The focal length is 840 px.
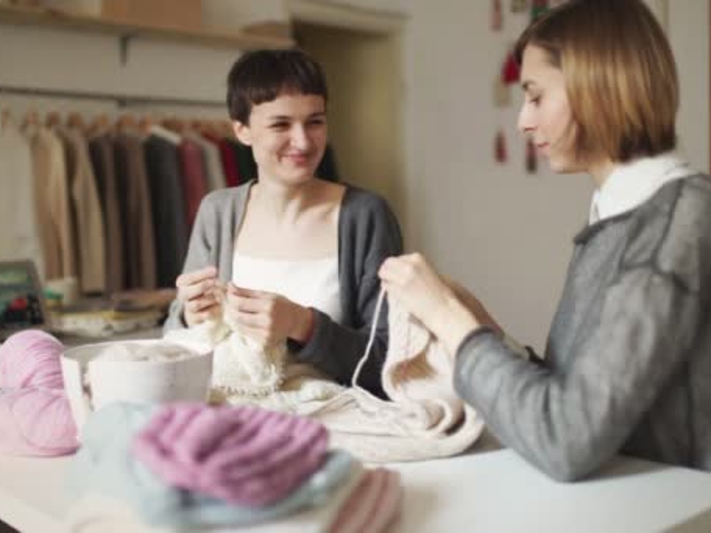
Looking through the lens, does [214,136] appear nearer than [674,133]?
No

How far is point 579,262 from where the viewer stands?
1.11 metres

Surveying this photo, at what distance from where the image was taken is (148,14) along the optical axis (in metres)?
3.78

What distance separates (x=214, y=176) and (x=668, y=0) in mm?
2378

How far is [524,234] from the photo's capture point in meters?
4.94

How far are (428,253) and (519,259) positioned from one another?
1.87 ft

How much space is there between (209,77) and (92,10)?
74 centimetres

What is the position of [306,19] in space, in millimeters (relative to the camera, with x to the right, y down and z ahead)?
(-266, -1340, 4557)

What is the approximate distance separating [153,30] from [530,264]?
2.49 metres

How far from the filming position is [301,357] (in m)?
1.33

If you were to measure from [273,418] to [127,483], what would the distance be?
0.47 ft

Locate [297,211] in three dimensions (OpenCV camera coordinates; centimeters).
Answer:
(-12, -11, 167)

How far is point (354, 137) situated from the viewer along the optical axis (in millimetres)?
5379

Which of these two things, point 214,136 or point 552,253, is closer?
point 214,136

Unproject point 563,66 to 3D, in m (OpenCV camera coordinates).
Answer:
(0.26, -0.25, 1.06)

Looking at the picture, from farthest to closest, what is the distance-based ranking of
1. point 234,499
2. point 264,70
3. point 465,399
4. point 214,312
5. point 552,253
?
point 552,253, point 264,70, point 214,312, point 465,399, point 234,499

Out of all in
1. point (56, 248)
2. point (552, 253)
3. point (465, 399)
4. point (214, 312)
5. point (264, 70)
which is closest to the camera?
point (465, 399)

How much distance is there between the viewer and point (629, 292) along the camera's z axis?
926 millimetres

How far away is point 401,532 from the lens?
782 millimetres

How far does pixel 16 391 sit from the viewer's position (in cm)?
110

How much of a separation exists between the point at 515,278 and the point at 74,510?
4422 millimetres

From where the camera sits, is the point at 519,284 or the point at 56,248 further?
the point at 519,284

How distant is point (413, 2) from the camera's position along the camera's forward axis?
4.97 meters
